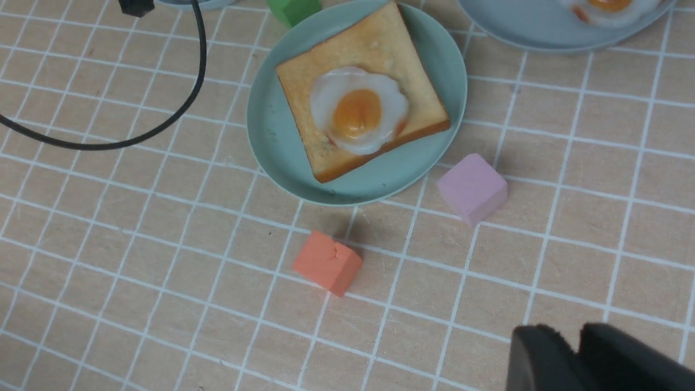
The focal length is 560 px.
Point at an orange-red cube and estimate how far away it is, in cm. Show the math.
Pixel: (328, 263)
Edges: (302, 248), (353, 278)
Apparent span = √((353 − 302)² + (278 − 248)²) = 59 px
Physical span ≈ 4.6 cm
Distance = focal length × physical span / apparent span = 560 × 4.6 / 59 = 43.7 cm
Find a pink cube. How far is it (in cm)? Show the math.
Pixel: (473, 187)
Edges: (454, 167), (493, 211)
Apparent span = √((493 − 454)² + (211 − 167)²) = 59 px
Physical span ≈ 4.4 cm
Distance = focal length × physical span / apparent span = 560 × 4.4 / 59 = 41.8 cm
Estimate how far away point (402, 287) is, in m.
0.43
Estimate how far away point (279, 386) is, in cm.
43.4
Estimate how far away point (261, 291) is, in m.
0.46
